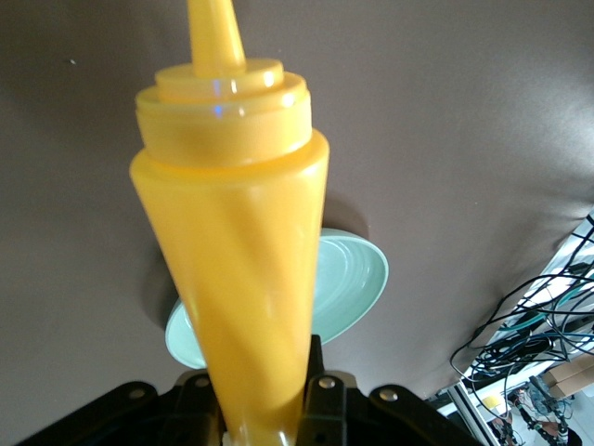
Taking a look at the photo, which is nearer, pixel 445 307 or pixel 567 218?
pixel 567 218

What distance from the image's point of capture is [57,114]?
0.16 metres

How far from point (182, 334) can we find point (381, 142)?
0.717ft

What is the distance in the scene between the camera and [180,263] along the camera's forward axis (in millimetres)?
77

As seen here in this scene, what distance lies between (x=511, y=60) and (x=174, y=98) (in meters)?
0.26

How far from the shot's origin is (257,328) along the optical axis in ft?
0.28

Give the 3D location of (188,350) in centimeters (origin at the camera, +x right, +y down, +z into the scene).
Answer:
(-9.7, 11.1, 31.6)

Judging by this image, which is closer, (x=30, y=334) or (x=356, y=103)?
(x=356, y=103)

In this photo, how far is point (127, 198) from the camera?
209 millimetres

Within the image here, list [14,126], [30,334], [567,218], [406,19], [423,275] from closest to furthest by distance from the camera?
[14,126], [406,19], [30,334], [423,275], [567,218]

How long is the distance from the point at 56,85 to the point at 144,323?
0.20 m

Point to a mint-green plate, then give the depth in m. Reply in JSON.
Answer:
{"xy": [348, 279], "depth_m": 0.350}

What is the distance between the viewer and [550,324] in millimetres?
710

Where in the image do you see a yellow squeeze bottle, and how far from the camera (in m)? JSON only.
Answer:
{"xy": [232, 260], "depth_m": 0.074}

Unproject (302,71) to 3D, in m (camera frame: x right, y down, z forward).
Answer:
(0.001, -0.083, 0.192)

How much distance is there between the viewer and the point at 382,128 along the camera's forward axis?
0.793 ft

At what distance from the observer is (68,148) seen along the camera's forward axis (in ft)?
0.58

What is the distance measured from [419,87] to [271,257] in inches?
7.78

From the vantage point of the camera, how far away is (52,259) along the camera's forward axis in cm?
22.0
